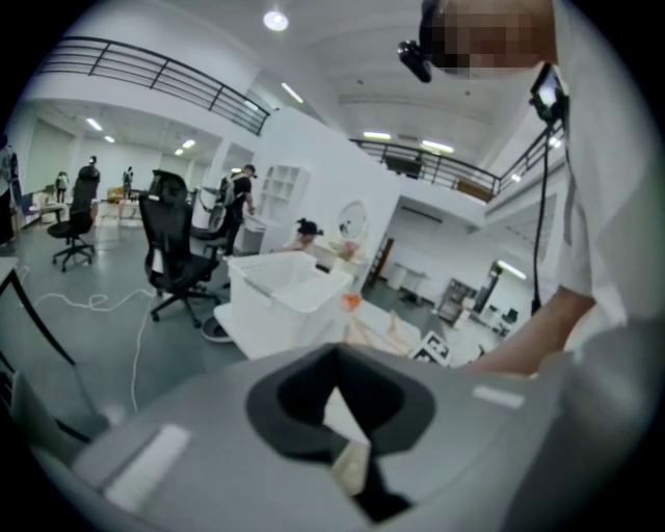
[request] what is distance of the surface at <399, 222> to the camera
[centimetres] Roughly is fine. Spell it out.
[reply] four hundred seventeen centimetres
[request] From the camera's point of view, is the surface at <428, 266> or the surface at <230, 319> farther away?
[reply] the surface at <428, 266>
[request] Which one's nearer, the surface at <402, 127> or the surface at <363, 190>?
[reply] the surface at <363, 190>
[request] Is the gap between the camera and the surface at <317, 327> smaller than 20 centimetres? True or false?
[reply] false
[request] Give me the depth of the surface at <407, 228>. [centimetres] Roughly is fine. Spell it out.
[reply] four hundred nine centimetres
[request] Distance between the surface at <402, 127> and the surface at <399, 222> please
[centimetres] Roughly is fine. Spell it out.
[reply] three hundred seventy-two centimetres
